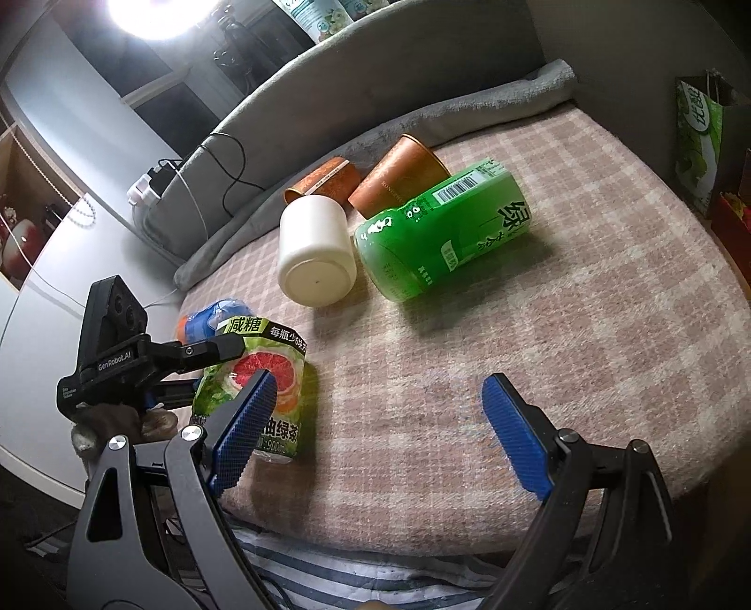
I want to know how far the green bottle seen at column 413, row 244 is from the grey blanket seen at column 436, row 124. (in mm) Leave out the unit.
215
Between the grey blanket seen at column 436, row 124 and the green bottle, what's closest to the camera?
green bottle
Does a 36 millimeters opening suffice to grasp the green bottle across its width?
no
